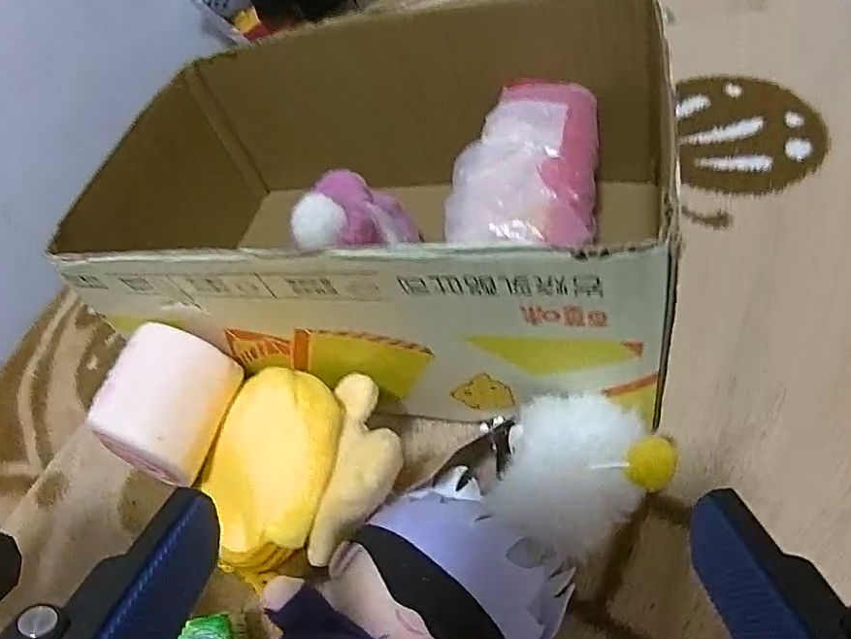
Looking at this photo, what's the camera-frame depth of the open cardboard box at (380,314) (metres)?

0.184 m

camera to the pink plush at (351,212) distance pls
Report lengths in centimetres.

20.1 cm

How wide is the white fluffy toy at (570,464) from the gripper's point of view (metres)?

0.054 m

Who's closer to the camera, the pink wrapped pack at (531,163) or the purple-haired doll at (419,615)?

The purple-haired doll

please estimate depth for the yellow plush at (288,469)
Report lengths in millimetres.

182 mm

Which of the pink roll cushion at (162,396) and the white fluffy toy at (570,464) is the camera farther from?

The pink roll cushion

